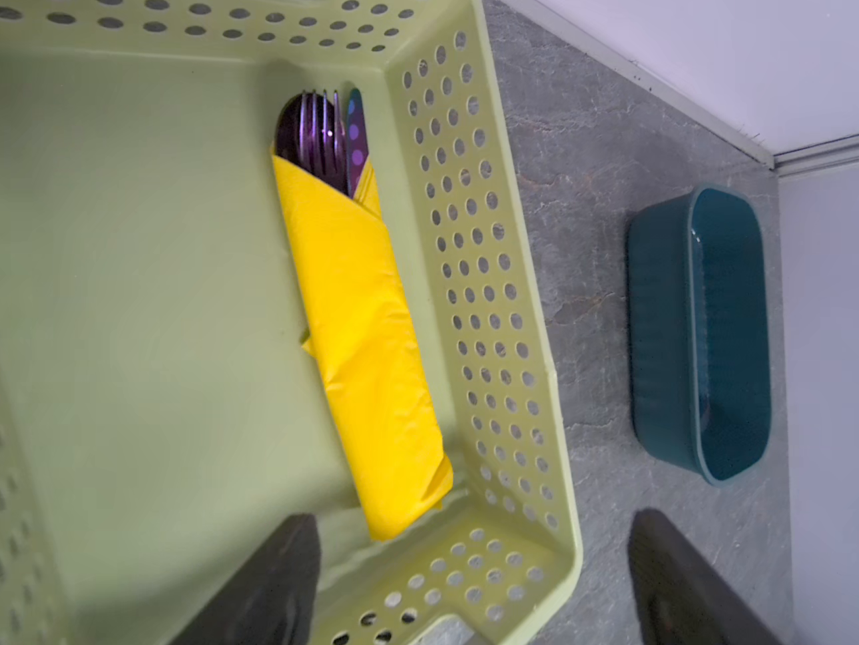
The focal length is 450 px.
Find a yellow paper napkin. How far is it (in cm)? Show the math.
Location: (365, 341)
Edges: (317, 178), (409, 526)
Apparent size = √((409 − 317)² + (526 − 178)²) = 360 px
True size ≈ 17.2 cm
Distance from the camera = focal length × true size / apparent size = 450 × 17.2 / 360 = 21.5 cm
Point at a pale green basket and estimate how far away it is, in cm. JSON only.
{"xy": [476, 237], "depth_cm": 25.1}
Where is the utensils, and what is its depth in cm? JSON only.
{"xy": [317, 133], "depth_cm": 21.9}
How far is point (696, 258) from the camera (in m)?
0.493
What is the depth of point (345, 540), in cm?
24.2
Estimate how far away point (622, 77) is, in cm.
43.5
